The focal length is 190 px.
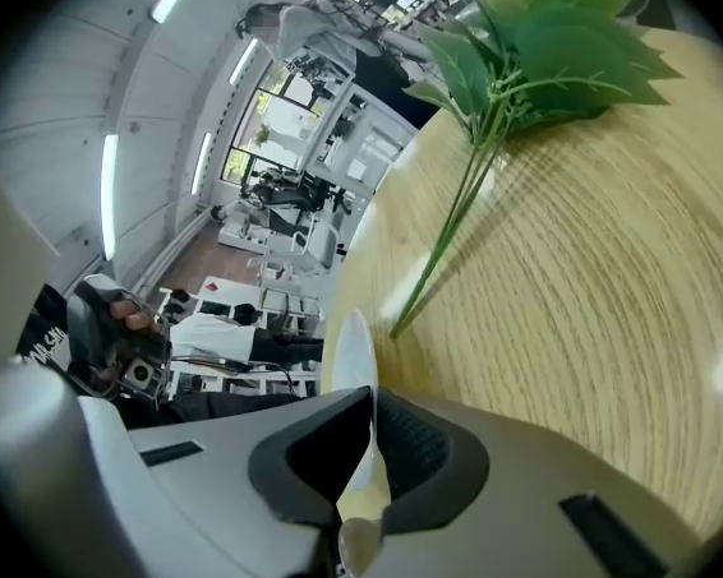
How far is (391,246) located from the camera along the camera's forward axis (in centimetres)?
19.2

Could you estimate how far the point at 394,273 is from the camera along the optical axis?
0.179 meters

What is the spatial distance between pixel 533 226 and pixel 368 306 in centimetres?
15.9

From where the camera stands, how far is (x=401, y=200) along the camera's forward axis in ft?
0.640

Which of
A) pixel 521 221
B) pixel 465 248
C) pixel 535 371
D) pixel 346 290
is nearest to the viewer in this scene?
pixel 535 371

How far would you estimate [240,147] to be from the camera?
379.6 centimetres

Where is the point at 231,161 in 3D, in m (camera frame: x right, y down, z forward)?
(-3.319, -3.230, 3.915)

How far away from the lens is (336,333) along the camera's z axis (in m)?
0.256

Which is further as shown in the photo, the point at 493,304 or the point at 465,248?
the point at 465,248

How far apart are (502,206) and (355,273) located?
0.178 m

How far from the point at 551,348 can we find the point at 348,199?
2509 millimetres

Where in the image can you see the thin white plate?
(351, 356)

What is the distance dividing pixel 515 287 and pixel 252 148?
19.572ft

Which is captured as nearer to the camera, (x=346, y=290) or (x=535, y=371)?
(x=535, y=371)

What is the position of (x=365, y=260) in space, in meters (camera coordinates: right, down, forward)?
(0.005, -0.034, 0.230)

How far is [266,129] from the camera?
2.789 ft

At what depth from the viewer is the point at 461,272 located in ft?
0.386

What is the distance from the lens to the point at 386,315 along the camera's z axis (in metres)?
0.173
